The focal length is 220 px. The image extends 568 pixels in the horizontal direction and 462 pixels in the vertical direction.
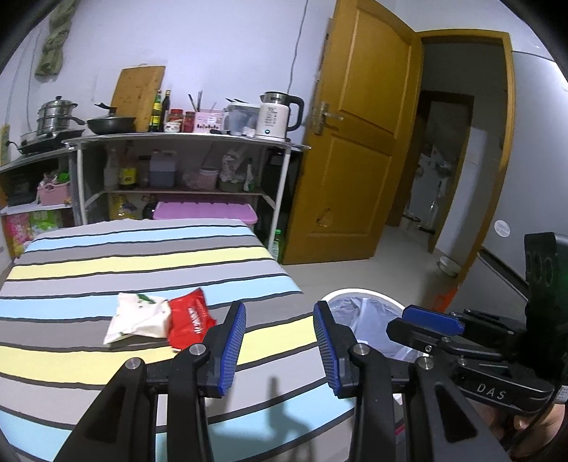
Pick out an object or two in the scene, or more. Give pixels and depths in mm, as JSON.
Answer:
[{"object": "striped table", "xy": [139, 260], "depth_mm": 331}, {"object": "yellow door", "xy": [356, 170], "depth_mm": 1271}, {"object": "kettle", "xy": [275, 115], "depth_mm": 885}, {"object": "red wrapper", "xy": [190, 323], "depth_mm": 239}, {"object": "metal shelf rack", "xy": [190, 136], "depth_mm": 823}, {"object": "white packet", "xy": [138, 318], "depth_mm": 199}]

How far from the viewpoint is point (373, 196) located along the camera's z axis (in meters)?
1.428

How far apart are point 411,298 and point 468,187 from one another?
1.533 m

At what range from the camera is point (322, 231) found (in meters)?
1.371

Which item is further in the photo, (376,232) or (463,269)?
(376,232)

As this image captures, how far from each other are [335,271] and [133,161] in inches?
56.04

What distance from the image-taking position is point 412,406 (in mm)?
48

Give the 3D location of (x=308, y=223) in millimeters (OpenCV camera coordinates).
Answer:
(143, -46, 1296)

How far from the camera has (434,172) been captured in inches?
114.83

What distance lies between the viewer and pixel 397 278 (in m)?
1.508

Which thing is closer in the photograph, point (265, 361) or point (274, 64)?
point (265, 361)

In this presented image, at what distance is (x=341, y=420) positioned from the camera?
15.8 cm

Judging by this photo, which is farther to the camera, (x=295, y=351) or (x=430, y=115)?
(x=430, y=115)

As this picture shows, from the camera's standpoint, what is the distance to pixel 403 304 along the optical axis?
121.7 cm

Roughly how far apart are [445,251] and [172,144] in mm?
2789

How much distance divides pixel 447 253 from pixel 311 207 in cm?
194.5

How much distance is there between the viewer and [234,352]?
0.278 ft

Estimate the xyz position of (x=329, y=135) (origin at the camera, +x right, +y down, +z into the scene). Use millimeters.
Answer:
(243, -517, 1099)
